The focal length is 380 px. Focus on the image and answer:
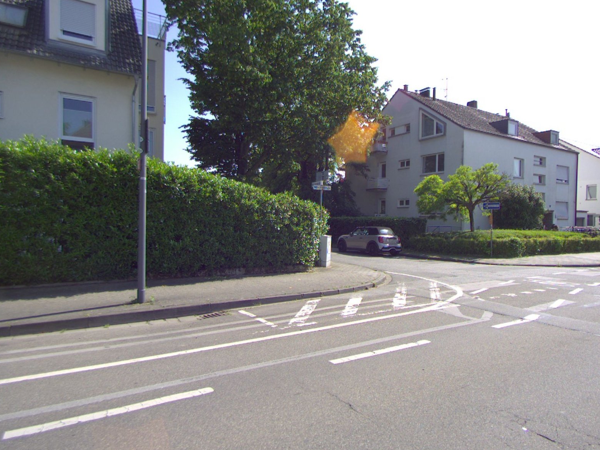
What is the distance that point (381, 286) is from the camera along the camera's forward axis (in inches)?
360

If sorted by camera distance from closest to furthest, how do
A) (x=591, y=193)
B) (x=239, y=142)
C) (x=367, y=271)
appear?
(x=367, y=271) < (x=239, y=142) < (x=591, y=193)

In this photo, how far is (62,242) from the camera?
9220 mm

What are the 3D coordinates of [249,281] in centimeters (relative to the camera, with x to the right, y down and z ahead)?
(-120, 128, 893)

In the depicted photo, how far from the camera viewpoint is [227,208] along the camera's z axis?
32.2 feet

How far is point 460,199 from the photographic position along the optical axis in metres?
20.5

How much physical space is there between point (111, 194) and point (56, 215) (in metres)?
1.12

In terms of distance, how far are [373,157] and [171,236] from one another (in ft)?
83.0

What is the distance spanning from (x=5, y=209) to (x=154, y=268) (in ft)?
10.0

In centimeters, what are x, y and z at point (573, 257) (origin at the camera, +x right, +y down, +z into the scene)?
(1167, 135, 1597)

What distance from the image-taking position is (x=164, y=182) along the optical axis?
28.8ft

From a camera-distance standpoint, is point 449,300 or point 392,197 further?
point 392,197

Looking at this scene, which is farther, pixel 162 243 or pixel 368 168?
pixel 368 168

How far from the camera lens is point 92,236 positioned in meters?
8.24

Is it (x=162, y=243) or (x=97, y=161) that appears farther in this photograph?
(x=162, y=243)

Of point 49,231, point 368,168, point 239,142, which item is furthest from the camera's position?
point 368,168

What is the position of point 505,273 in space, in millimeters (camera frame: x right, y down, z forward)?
(6215, 1410, 11358)

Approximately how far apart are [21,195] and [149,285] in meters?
2.99

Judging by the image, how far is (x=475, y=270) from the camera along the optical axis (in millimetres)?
12124

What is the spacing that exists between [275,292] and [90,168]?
15.3 ft

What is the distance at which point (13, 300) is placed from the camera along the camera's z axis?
6.96m

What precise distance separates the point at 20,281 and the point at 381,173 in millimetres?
28417

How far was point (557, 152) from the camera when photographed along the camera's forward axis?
103 feet
